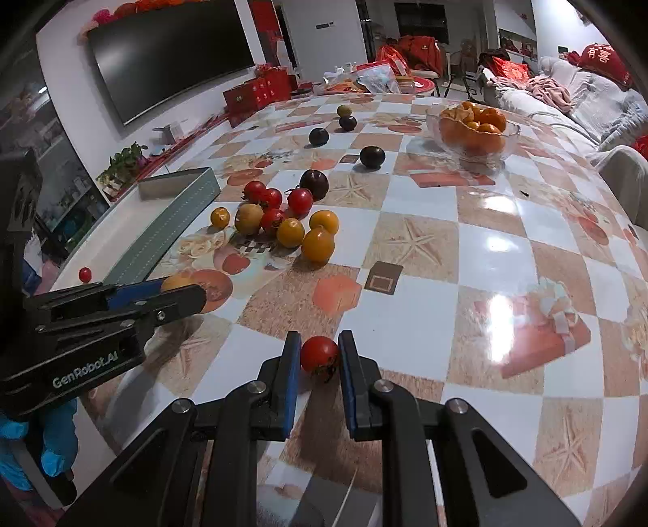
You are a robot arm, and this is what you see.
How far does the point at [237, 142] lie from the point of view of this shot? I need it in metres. It's 0.401 m away.
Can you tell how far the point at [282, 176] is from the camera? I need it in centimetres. It's roughly 26.5 cm from the lens.
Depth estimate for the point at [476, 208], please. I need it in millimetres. The point at [476, 208] sits about 177 mm away.
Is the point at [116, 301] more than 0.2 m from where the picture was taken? no
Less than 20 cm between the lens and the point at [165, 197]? no
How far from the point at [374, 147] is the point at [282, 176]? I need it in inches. 4.2 in
